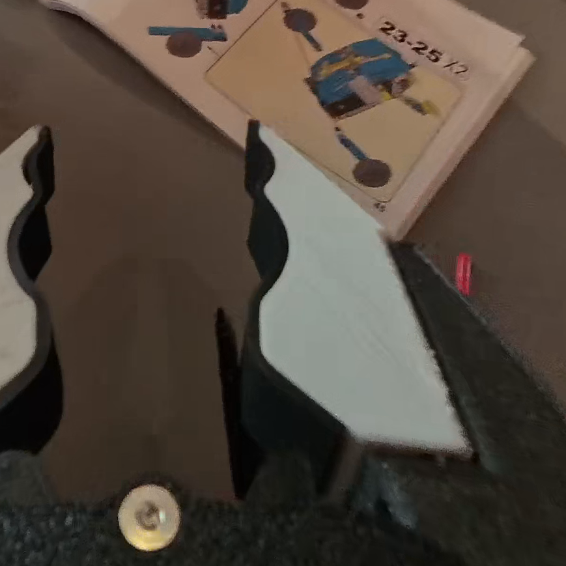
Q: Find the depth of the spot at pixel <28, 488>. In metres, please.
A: 0.057 metres.
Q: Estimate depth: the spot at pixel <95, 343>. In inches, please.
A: 6.9 inches.
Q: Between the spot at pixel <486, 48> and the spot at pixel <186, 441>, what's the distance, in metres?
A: 0.211 metres.
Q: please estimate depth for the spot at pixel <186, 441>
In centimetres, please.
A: 17.6 centimetres.
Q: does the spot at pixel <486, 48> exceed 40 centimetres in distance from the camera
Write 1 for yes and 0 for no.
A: 0
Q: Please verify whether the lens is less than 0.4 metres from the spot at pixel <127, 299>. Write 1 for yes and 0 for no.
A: 1
